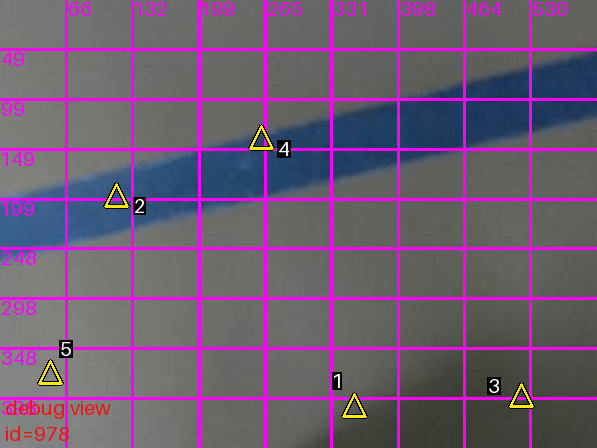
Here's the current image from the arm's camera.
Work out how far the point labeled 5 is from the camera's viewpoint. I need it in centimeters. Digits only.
15.6
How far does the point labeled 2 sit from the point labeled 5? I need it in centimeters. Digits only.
3.1
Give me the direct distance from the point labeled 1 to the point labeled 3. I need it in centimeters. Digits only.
2.6
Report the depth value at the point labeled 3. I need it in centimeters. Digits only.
14.6
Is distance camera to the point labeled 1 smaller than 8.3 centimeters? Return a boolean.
False
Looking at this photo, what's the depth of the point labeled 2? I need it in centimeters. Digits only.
15.6
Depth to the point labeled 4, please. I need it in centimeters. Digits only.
15.3
